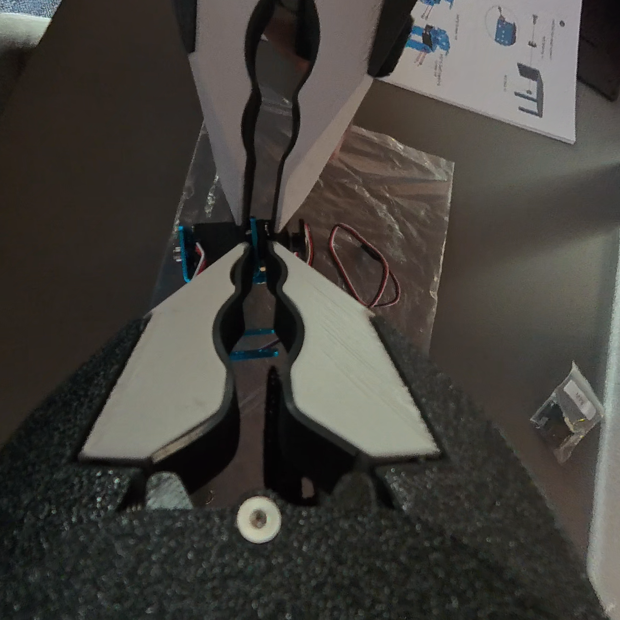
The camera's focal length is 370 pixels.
nearer item, pixel (178, 546) vs pixel (366, 252):
pixel (178, 546)
farther from camera (pixel (421, 234) vs pixel (277, 485)):
pixel (421, 234)
pixel (533, 237) to pixel (366, 252) dist (meters):
0.141
closest to lens, pixel (201, 339) or pixel (533, 237):
pixel (201, 339)
estimated 3D distance, pixel (277, 485) to pixel (201, 339) (meters):
0.152
